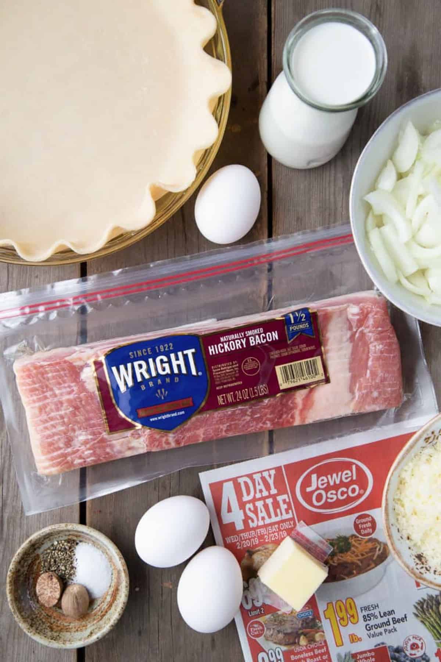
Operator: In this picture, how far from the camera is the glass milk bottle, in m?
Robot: about 0.508 metres
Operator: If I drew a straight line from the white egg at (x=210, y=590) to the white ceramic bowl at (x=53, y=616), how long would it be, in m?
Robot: about 0.116 metres
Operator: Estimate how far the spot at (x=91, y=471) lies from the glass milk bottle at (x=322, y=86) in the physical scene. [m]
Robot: about 0.302 metres
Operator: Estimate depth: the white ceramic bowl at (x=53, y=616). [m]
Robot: about 0.582 metres
